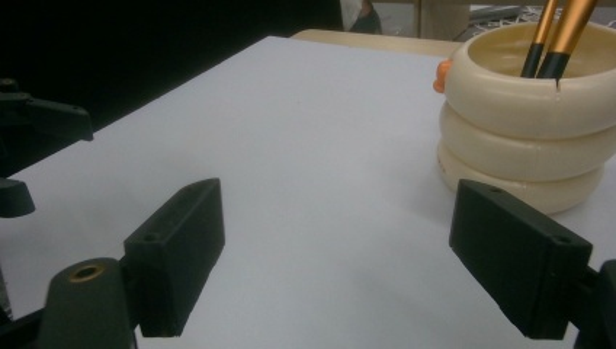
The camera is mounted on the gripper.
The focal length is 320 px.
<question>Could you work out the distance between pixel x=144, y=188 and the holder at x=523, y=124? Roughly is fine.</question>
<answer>33 cm</answer>
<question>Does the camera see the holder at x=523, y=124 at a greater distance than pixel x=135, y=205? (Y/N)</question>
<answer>N</answer>
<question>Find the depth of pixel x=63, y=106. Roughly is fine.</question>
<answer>22 cm</answer>
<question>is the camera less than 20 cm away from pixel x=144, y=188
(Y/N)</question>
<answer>N</answer>
